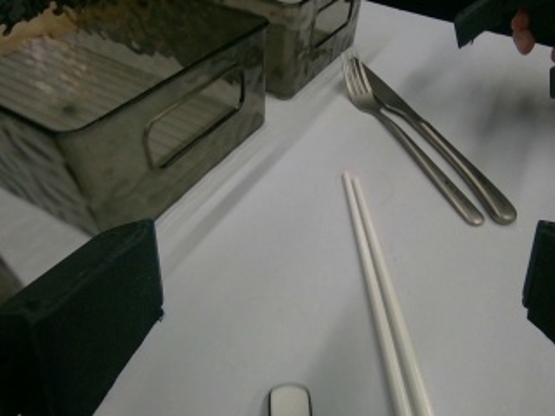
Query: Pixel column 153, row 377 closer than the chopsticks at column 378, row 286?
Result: yep
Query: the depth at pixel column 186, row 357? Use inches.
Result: about 6.8 inches
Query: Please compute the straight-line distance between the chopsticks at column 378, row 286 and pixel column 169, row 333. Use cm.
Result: about 10.8 centimeters
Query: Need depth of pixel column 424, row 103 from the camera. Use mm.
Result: about 324 millimeters
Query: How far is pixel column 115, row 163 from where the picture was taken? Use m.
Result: about 0.178 meters
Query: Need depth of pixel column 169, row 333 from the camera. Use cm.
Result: about 18.1 centimeters
